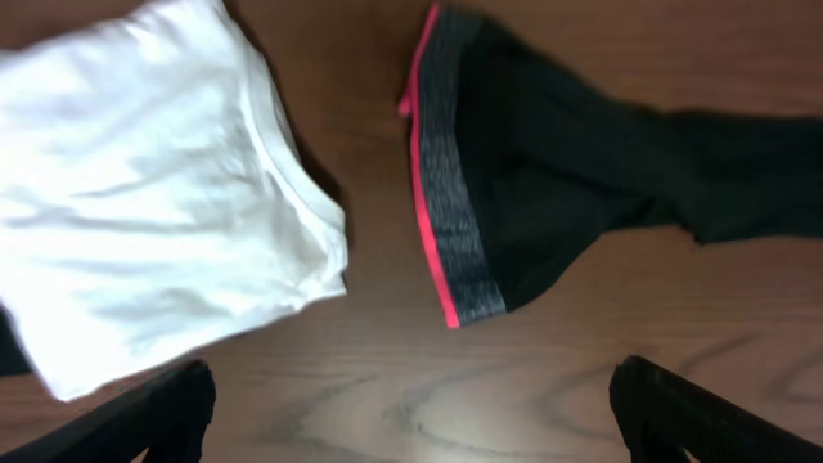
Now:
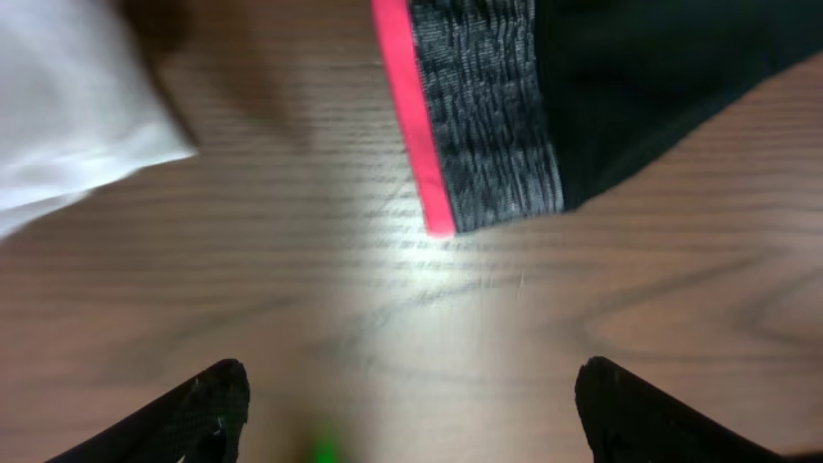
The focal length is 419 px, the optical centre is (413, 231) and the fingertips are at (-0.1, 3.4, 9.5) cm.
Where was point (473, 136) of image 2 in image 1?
[462, 278]
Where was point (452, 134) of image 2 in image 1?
[453, 277]
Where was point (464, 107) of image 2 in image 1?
[456, 266]
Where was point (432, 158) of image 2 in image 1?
[445, 287]
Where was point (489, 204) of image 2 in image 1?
[471, 307]
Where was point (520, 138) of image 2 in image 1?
[480, 277]
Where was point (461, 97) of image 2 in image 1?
[455, 262]
